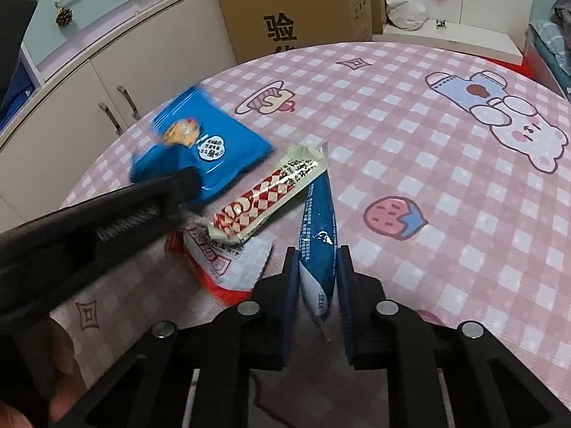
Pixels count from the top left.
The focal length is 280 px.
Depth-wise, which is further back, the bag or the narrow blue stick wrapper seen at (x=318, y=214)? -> bag
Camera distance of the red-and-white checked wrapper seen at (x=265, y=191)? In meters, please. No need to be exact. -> 0.14
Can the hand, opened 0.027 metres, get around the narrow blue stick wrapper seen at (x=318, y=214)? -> Yes
